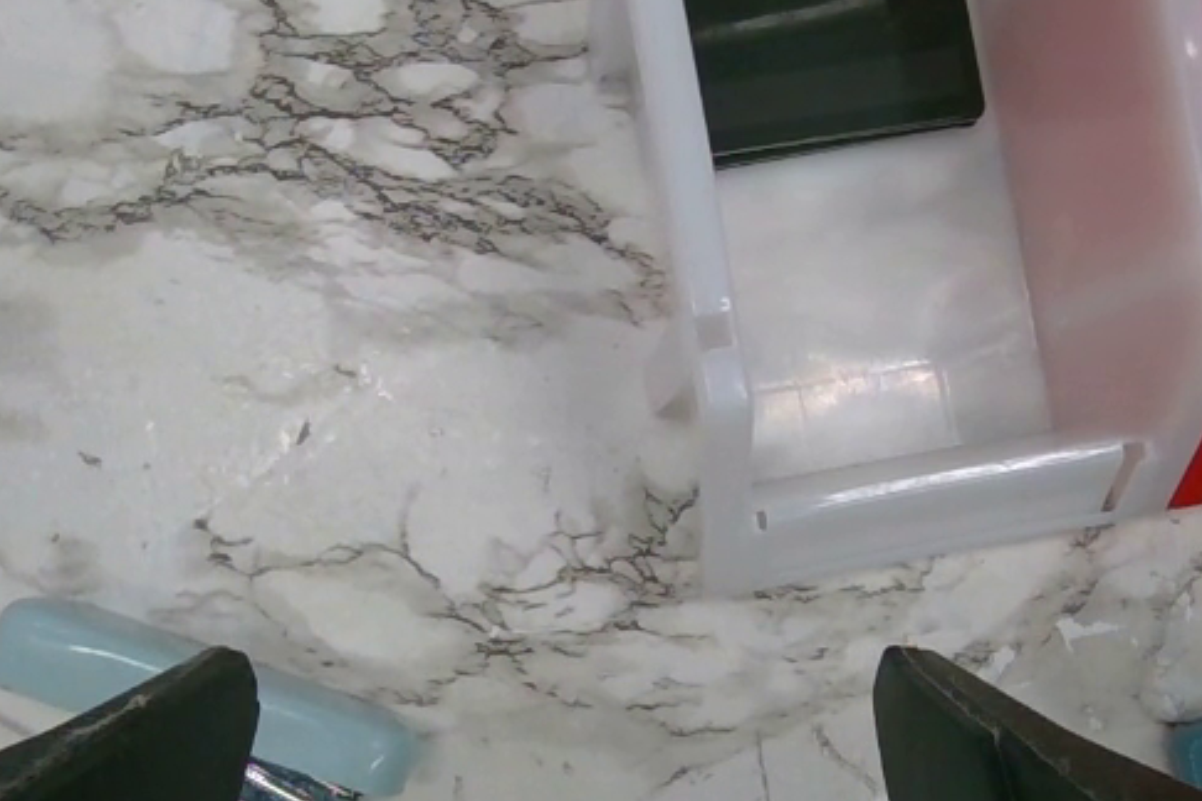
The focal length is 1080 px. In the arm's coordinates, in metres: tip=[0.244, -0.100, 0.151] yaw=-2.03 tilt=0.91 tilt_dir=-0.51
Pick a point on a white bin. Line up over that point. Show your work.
White bin: at (963, 327)
Spot straight below the gripper: (550, 628)
Error right in the image: about 0.113 m
Error up in the image: about 0.083 m
Image right, in the arm's axes = (cos(yaw), sin(yaw)) = (cos(-2.03), sin(-2.03)) = (-0.443, -0.896)
Image up, in the arm's axes = (-sin(yaw), cos(yaw)) = (0.896, -0.443)
Move = error right * image right + error up * image up = 0.113 * (-0.443, -0.896) + 0.083 * (0.896, -0.443) = (0.024, -0.138) m
Target = tip + move = (0.244, -0.100) + (0.024, -0.138) = (0.268, -0.238) m
Distance to move = sqrt(0.024^2 + (-0.138)^2) = 0.140 m
Lined up already (within 0.02 m)? 0.140 >= 0.02, so no
